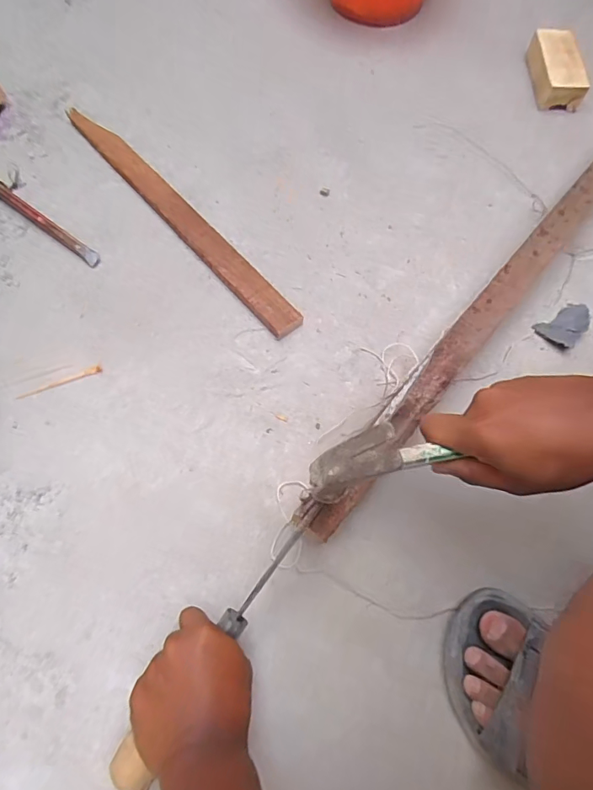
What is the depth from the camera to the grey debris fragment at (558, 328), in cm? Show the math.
Opposite edges: (539, 336), (587, 306)
Real size across the view ≈ 6.6 cm
Size in pixels = √((587 − 539)² + (336 − 306)²) = 57 px
Focal length ≈ 480 px
Distance from the camera = focal length × real size ÷ size in pixels = 480 × 6.6 ÷ 57 = 55.6 cm
